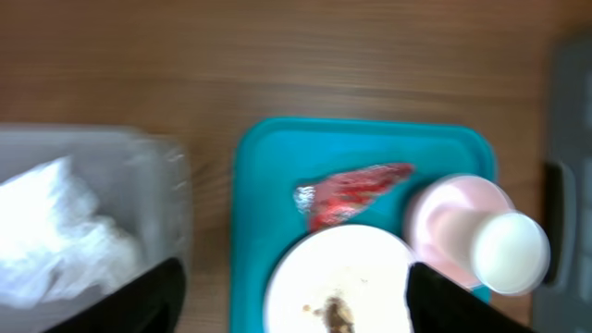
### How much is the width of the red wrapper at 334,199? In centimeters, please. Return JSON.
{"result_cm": 4.4}

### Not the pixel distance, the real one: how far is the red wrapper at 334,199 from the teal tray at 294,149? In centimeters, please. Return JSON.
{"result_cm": 7.2}

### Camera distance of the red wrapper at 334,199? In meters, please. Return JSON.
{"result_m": 0.337}

